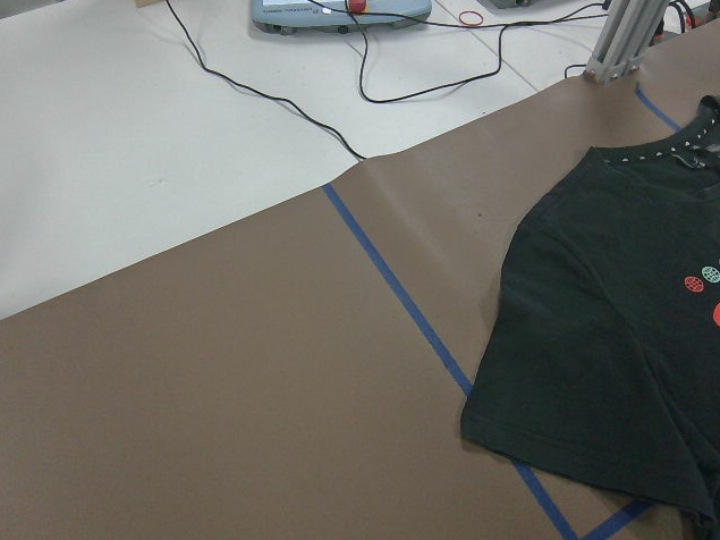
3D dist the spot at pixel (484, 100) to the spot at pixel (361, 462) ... 23.1 inches
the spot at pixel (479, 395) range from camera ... 17.3 inches
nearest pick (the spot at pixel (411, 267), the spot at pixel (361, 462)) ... the spot at pixel (361, 462)
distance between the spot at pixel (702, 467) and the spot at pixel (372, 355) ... 10.7 inches
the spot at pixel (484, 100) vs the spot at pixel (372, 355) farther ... the spot at pixel (484, 100)
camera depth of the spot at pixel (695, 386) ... 17.5 inches
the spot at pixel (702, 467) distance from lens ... 16.0 inches
